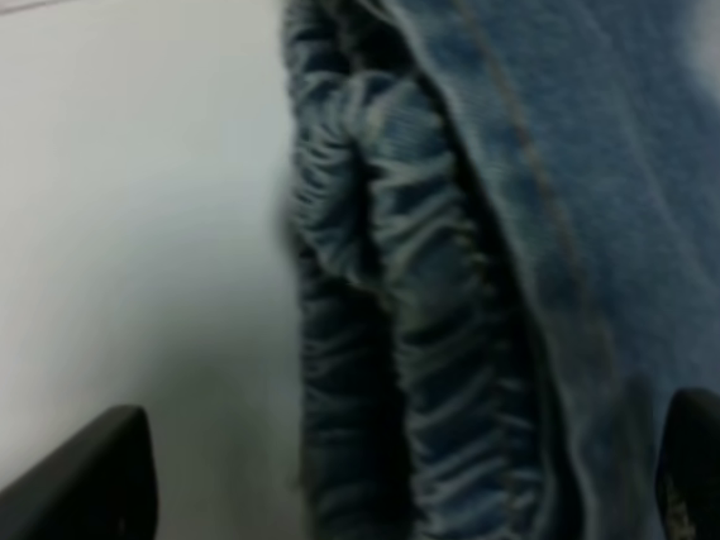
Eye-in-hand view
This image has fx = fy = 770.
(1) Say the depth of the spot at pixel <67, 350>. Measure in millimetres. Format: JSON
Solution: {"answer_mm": 122}
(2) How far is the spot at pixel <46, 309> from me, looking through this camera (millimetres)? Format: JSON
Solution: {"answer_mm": 121}
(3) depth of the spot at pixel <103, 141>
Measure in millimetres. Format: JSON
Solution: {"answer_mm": 129}
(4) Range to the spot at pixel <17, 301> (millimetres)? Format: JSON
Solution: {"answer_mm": 120}
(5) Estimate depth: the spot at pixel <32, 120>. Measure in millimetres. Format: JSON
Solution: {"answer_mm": 123}
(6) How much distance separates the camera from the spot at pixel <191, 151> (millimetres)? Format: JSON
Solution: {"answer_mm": 138}
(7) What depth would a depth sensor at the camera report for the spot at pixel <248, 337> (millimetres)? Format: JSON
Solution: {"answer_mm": 143}
